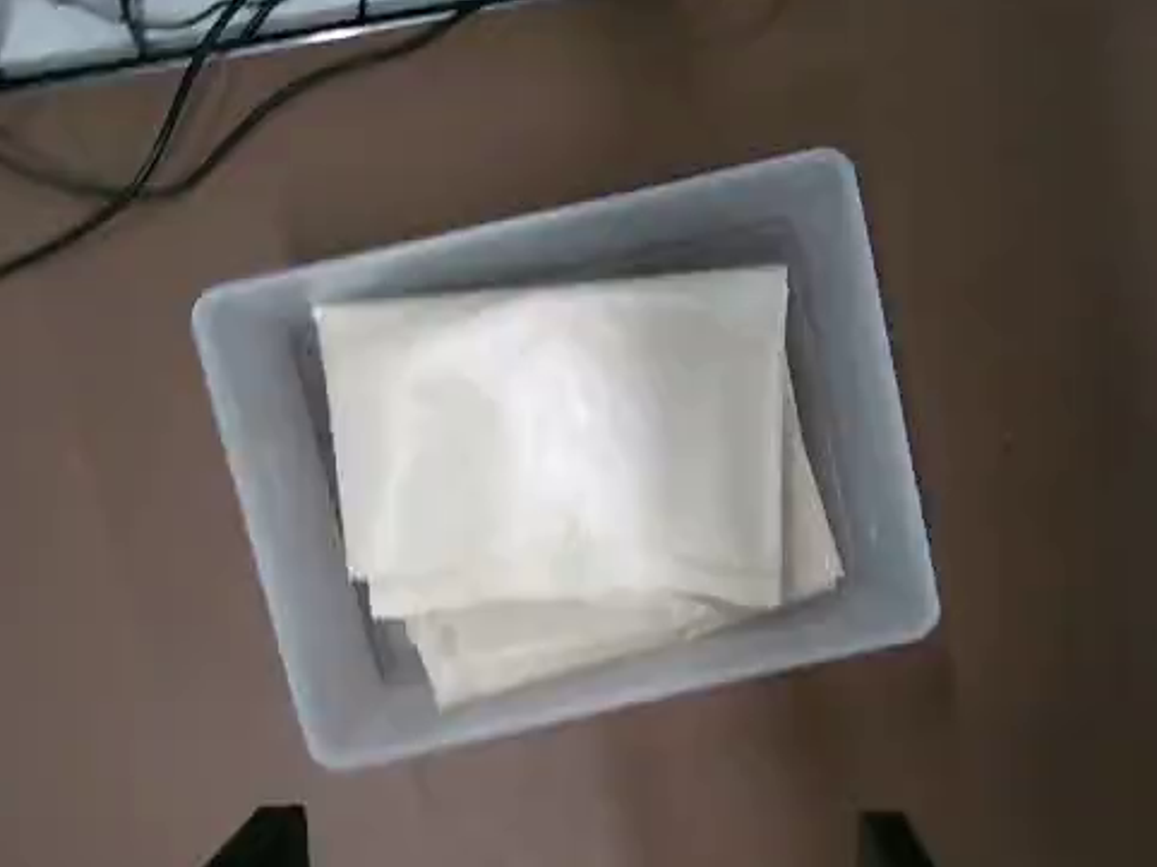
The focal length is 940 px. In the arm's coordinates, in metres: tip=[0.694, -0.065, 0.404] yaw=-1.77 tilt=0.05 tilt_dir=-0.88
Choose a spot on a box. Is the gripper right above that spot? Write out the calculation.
Box: at (790, 210)
Going straight down, the gripper lands at: (612, 556)
Error right in the picture: about 0.101 m
Error up in the picture: about 0.195 m
Picture right, in the arm's axes = (cos(yaw), sin(yaw)) = (cos(-1.77), sin(-1.77)) = (-0.198, -0.980)
Picture up, in the arm's axes = (-sin(yaw), cos(yaw)) = (0.980, -0.198)
Move = error right * picture right + error up * picture up = 0.101 * (-0.198, -0.980) + 0.195 * (0.980, -0.198) = (0.171, -0.138) m
Goal = tip + move = (0.694, -0.065) + (0.171, -0.138) = (0.865, -0.203) m
Distance to move = sqrt(0.171^2 + (-0.138)^2) = 0.220 m
Lined up (within 0.02 m)? 0.220 >= 0.02, so no
